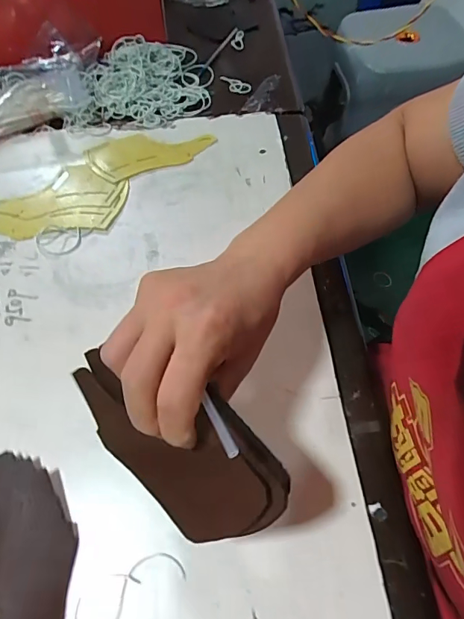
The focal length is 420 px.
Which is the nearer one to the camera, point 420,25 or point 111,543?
point 111,543

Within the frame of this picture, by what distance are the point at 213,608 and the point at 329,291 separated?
0.269 m

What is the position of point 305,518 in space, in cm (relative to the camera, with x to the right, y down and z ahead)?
(5.2, 14.7, 29.9)

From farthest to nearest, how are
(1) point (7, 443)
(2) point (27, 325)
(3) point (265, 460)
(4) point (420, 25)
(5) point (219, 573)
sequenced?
(4) point (420, 25) → (2) point (27, 325) → (1) point (7, 443) → (5) point (219, 573) → (3) point (265, 460)

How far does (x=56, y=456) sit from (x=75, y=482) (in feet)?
0.087

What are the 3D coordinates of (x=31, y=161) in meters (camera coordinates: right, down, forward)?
(-0.233, -0.172, 0.494)

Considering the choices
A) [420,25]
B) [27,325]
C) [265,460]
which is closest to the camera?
[265,460]

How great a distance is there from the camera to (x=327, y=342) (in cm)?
36.5

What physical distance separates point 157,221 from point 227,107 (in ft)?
0.663

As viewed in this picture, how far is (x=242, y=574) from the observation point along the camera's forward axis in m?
0.283

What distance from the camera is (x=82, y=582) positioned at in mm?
285

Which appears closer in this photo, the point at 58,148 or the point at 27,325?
the point at 27,325

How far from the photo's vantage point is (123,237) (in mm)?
434

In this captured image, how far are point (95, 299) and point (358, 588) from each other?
1.025ft

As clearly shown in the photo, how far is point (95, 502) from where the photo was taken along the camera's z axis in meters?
0.310

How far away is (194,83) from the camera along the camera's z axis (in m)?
0.570

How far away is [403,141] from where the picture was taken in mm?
338

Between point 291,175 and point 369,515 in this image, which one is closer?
point 369,515

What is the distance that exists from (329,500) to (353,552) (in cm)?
3.5

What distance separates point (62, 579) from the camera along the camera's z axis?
28.5 cm

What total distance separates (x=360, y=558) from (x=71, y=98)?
54.5cm

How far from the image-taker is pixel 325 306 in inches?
15.42

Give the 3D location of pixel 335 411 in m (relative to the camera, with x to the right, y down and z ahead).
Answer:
(0.082, 0.081, 0.337)
